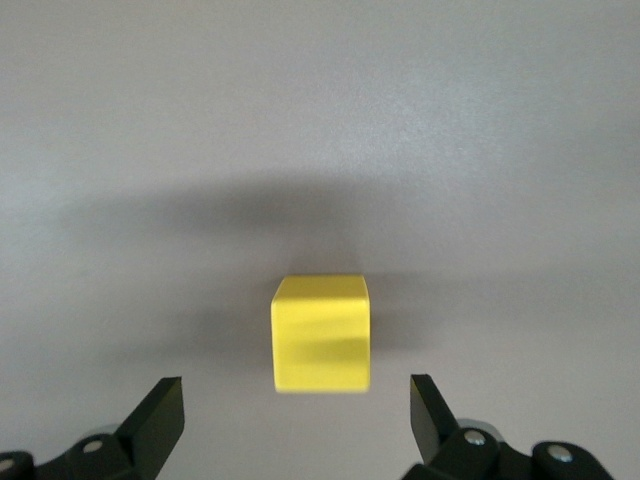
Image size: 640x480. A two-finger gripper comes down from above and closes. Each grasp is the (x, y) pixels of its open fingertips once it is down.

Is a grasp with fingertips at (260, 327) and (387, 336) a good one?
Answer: Yes

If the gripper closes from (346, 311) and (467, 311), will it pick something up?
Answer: No

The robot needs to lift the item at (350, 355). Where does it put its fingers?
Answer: [[261, 323], [385, 324]]

